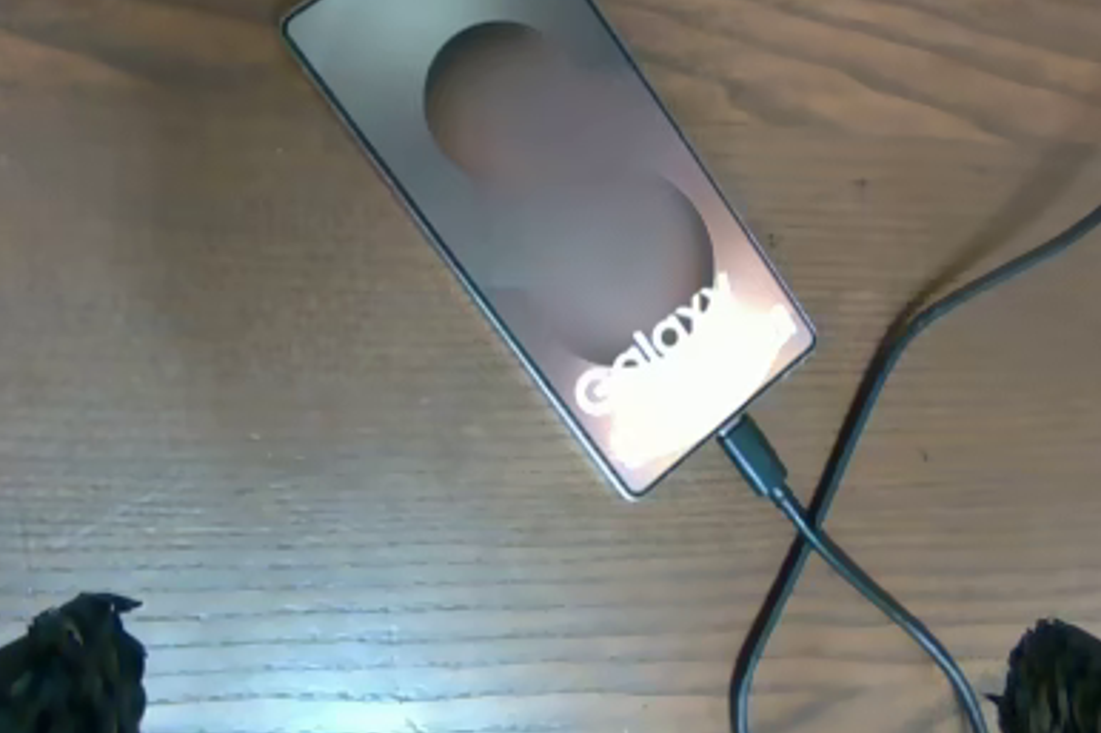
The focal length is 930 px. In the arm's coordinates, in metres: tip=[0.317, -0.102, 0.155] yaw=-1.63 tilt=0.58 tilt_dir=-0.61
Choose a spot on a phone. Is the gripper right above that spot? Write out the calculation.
Phone: at (554, 189)
Where the gripper would land: (370, 491)
Offset right in the picture ~ 0.048 m
Offset up in the picture ~ 0.084 m
Picture right, in the arm's axes = (cos(yaw), sin(yaw)) = (cos(-1.63), sin(-1.63)) = (-0.059, -0.998)
Picture up, in the arm's axes = (-sin(yaw), cos(yaw)) = (0.998, -0.059)
Move = offset right * picture right + offset up * picture up = 0.048 * (-0.059, -0.998) + 0.084 * (0.998, -0.059) = (0.081, -0.053) m
Goal = tip + move = (0.317, -0.102) + (0.081, -0.053) = (0.398, -0.155) m
Length of the move = sqrt(0.081**2 + (-0.053)**2) = 0.097 m
Lined up (within 0.02 m)? 0.097 >= 0.02, so no
